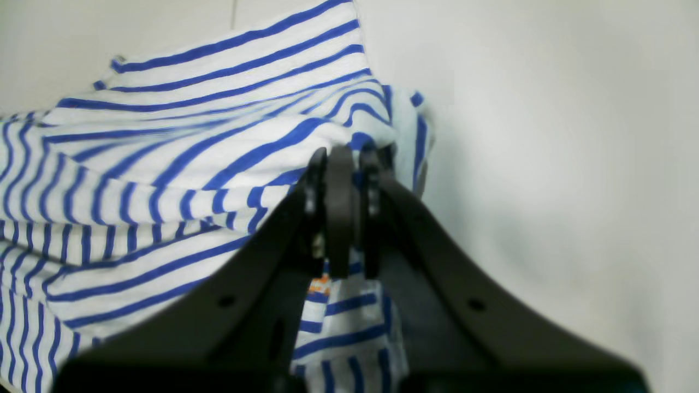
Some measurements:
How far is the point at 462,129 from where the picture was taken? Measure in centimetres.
18.9 centimetres.
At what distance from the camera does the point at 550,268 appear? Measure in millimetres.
175 millimetres.
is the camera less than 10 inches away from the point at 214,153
Yes.
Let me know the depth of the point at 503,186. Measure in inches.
7.2 inches.
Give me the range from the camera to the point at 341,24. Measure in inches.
7.9 inches.
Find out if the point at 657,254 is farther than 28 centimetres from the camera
No.
